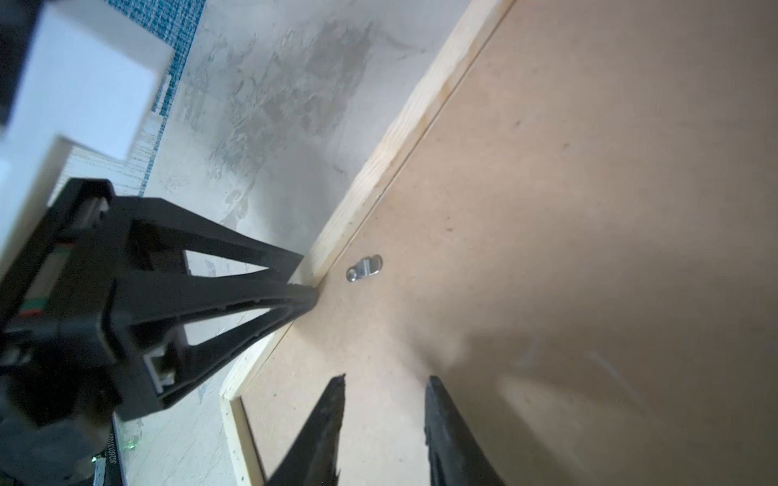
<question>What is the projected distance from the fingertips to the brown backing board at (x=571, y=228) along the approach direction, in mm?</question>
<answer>24 millimeters.</answer>
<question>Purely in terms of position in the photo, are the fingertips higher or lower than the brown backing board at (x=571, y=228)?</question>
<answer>In the photo, the fingertips appear lower than the brown backing board at (x=571, y=228).</answer>
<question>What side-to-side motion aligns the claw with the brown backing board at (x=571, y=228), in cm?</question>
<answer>Should be 6.6 centimeters right.</answer>
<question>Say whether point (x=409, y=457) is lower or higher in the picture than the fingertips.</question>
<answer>In the picture, point (x=409, y=457) appears lower than the fingertips.</answer>
